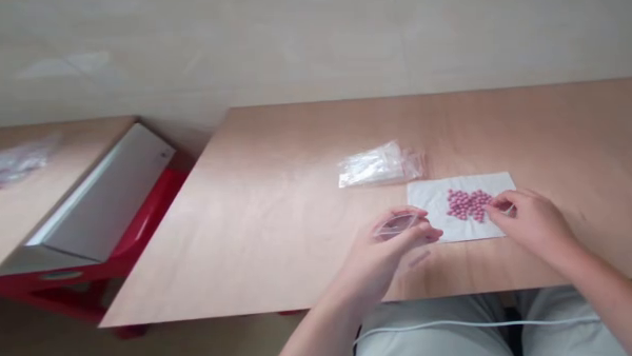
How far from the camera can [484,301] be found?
1.685ft

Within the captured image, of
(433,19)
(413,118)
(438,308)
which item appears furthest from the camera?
(413,118)

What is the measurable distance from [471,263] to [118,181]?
0.680 m

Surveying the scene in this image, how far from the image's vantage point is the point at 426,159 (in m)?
0.582

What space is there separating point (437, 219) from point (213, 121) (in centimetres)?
59.8

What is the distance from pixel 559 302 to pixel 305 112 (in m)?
0.639

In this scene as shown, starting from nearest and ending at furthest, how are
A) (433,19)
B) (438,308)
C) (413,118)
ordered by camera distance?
(438,308)
(433,19)
(413,118)

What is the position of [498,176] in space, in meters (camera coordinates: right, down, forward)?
(0.285, 0.005, 0.508)

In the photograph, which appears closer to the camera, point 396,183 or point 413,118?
point 396,183

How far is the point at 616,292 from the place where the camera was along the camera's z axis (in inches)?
11.33

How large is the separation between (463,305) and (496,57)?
1.902 feet

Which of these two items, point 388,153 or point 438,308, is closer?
point 438,308

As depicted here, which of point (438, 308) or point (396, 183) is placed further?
point (396, 183)

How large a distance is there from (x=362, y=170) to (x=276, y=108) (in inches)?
12.70

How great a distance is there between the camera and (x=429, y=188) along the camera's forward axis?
53.8 cm

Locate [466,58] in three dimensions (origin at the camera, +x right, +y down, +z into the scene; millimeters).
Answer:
(281, -312, 599)

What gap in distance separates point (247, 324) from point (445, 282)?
2.399 feet

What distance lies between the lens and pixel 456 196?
510 mm

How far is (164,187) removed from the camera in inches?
37.59

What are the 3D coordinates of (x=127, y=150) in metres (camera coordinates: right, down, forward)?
(-0.348, -0.083, 0.851)

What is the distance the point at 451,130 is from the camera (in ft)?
2.017

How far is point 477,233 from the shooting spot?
46.4 centimetres

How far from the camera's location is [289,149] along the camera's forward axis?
2.332 feet
